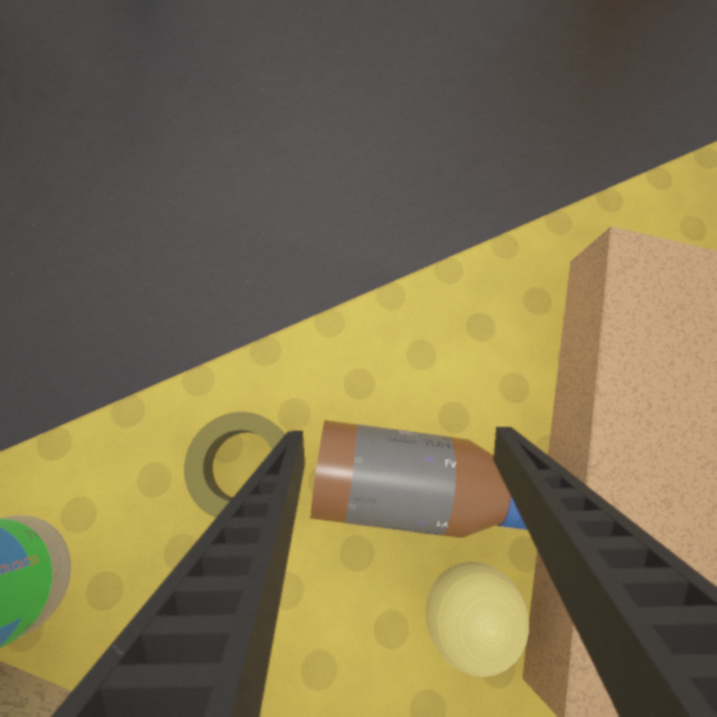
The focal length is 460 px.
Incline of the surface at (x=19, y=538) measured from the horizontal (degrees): 90 degrees
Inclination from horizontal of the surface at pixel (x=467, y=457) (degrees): 35 degrees
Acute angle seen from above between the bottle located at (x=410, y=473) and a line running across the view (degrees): 7 degrees
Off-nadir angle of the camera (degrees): 14 degrees
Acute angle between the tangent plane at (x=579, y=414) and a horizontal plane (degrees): 90 degrees
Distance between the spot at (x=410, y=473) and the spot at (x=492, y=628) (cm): 6.6 centimetres
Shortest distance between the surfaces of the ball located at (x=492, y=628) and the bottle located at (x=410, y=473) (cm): 1.1 centimetres
